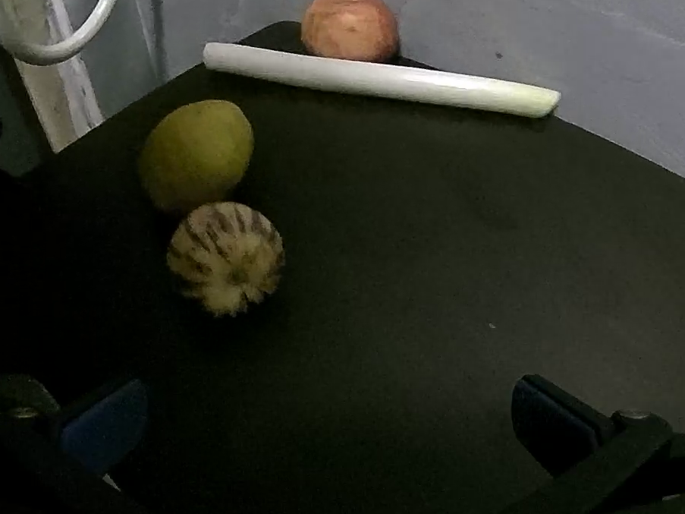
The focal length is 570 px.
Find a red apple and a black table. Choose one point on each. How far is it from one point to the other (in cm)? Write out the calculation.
Red apple: at (351, 23), depth ≈ 36.6 cm
Black table: at (551, 253), depth ≈ 28.1 cm
Gap in the image plane ≈ 18.5 cm
Depth gap = 36.6 - 28.1 = 8.5 cm
Straight-line distance = sqrt(gap in the image plane^2 + depth gap^2) = sqrt(18.5^2 + 8.5^2) = 20.4 cm
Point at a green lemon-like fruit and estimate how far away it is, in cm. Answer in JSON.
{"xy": [196, 156], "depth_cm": 27.8}
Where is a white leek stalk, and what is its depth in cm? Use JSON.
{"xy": [384, 78], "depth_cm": 35.7}
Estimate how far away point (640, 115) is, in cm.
31.7
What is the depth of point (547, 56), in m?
0.338
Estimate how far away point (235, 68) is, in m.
0.393
